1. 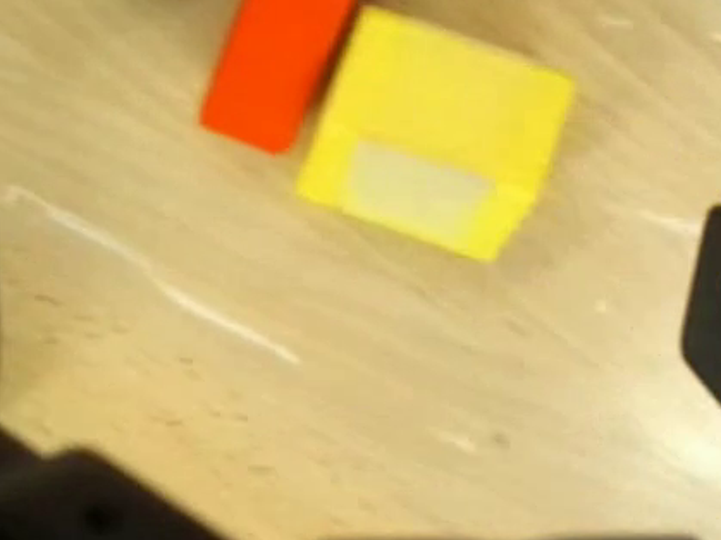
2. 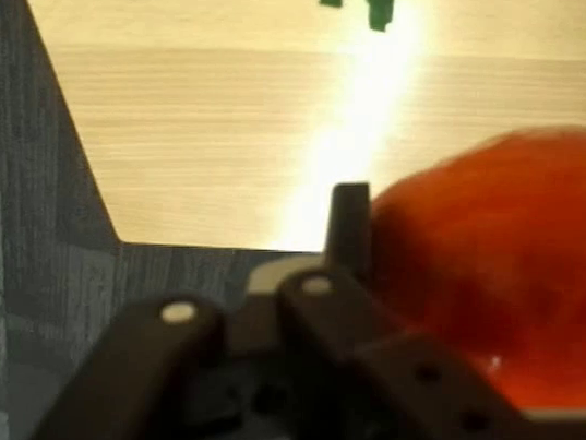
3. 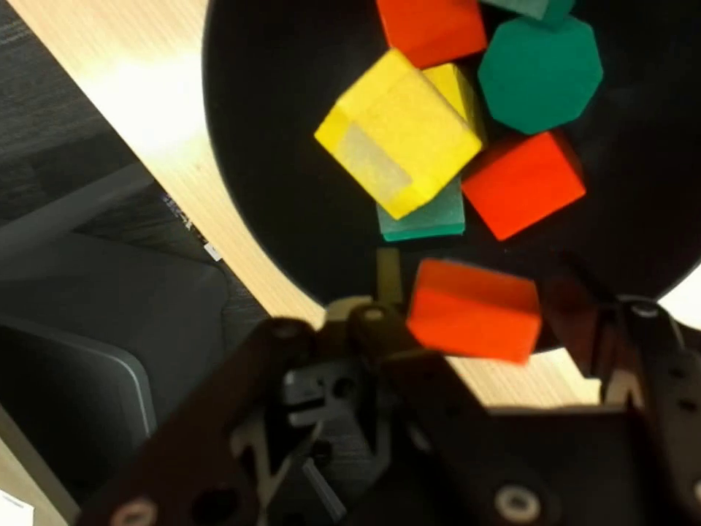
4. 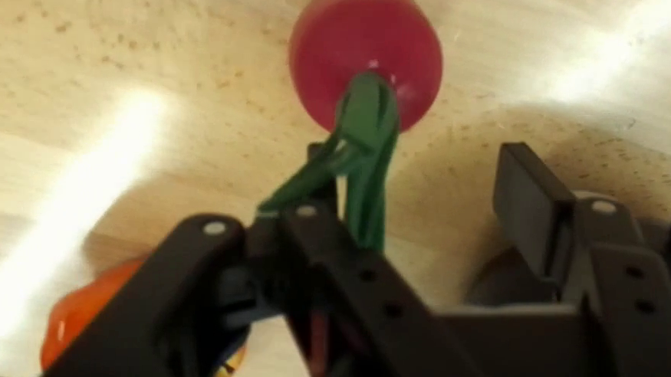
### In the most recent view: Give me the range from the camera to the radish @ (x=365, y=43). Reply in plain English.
I'd estimate 0.167 meters.

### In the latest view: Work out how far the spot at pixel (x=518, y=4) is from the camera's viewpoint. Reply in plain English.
0.213 meters or so.

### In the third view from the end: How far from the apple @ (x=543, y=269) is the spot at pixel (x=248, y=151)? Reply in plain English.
I'd say 0.259 meters.

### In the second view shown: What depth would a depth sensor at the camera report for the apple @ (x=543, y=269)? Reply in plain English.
0.135 meters or so.

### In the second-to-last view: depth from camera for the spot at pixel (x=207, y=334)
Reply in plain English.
Looks like 1.357 meters.

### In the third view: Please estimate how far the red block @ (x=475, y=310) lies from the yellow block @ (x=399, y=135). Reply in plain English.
About 0.058 meters, straight-line.

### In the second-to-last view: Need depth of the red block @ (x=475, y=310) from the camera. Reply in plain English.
0.151 meters from the camera.

